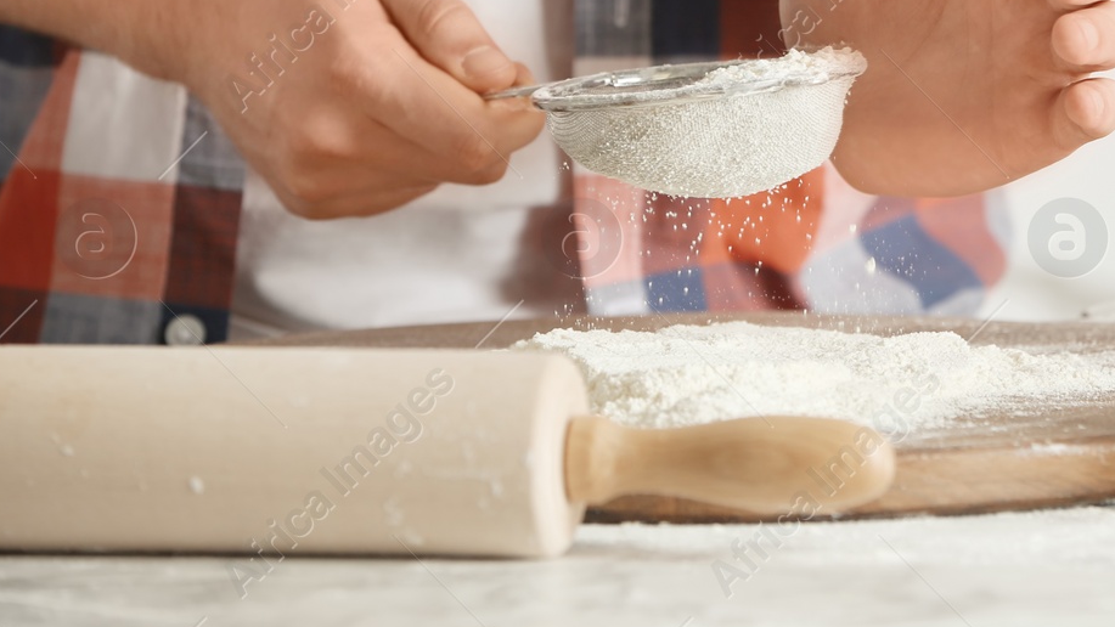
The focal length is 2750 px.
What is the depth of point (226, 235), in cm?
103.7
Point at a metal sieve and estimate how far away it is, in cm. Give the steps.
Location: (702, 122)
Edge pixels: (488, 95), (842, 111)
Apparent size = √((842 − 488)² + (111 − 95)²) = 354 px
Actual size ≈ 11.3 cm
Depth = focal length × actual size / apparent size = 2750 × 11.3 / 354 = 87.8 cm
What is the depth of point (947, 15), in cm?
91.1
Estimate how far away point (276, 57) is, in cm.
95.6
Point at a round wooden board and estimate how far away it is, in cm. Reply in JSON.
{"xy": [1054, 439], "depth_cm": 77.0}
